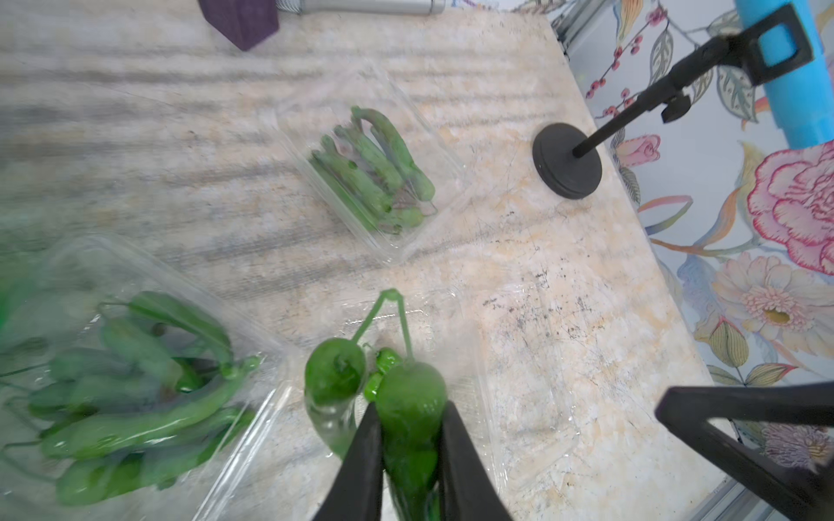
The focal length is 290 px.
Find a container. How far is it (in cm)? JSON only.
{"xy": [314, 111], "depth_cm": 32.9}
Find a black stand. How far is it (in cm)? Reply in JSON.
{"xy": [566, 156], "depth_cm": 41.3}
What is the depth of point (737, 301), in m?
0.42
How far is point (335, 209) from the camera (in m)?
0.31
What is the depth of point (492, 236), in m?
0.36
